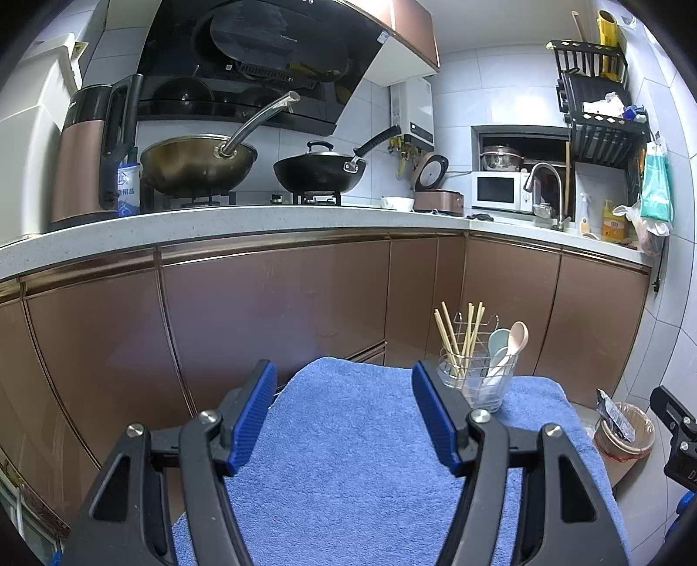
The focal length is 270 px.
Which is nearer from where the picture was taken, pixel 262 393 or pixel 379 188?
pixel 262 393

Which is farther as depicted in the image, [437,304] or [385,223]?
[437,304]

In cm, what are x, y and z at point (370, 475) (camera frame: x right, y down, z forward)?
(3.4, 24.7, 29.9)

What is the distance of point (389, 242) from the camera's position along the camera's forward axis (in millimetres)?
707

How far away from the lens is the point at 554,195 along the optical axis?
45.25 inches

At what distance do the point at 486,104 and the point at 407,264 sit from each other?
1.467 metres

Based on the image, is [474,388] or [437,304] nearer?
[474,388]

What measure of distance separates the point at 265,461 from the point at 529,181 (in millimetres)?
1504

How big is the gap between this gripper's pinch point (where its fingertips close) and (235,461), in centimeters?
7.6

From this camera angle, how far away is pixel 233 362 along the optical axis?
45.8 cm

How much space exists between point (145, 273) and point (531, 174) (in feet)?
5.062

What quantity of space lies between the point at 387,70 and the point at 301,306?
1.386 metres

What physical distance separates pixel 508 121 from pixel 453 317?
52.11 inches

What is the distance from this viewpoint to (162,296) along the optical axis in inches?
13.52

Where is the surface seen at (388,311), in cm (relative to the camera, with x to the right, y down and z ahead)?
(12.6, 5.3, 77.5)

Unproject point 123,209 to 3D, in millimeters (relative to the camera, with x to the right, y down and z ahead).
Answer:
(-531, -200, 451)

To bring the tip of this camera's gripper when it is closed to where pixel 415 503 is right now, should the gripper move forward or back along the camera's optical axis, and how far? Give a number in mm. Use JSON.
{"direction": "forward", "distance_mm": 117}

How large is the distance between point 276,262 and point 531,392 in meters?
0.580

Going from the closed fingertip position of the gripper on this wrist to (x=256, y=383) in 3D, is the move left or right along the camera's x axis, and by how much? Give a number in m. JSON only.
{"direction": "left", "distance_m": 0.036}

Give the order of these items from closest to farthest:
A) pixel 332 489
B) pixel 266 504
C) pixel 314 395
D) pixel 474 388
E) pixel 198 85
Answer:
pixel 266 504, pixel 332 489, pixel 474 388, pixel 314 395, pixel 198 85

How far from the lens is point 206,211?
360 mm

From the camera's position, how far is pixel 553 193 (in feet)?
3.819

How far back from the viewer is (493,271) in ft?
3.428

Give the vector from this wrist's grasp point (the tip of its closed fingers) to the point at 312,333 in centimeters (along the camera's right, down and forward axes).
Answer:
(-7.3, 5.4, 45.2)

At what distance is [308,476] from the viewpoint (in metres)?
0.296

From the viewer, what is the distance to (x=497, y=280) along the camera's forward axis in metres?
1.037

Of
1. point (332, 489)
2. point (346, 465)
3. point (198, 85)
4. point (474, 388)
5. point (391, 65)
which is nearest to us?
point (332, 489)
